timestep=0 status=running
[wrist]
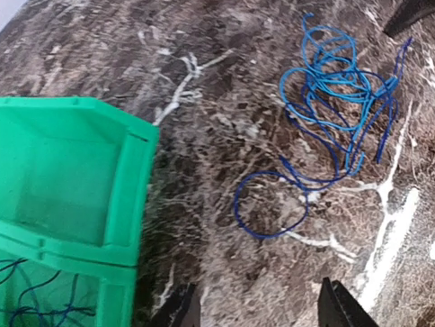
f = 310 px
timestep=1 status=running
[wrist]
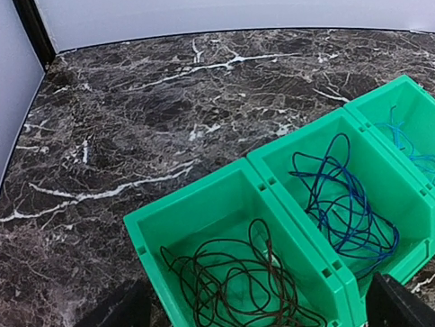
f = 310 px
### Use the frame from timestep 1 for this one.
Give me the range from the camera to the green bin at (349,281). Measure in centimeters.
20.4 cm

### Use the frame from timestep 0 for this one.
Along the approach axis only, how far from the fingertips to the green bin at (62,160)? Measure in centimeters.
18.1 cm

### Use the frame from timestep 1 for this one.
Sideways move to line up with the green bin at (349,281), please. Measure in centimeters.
right 6.9 cm

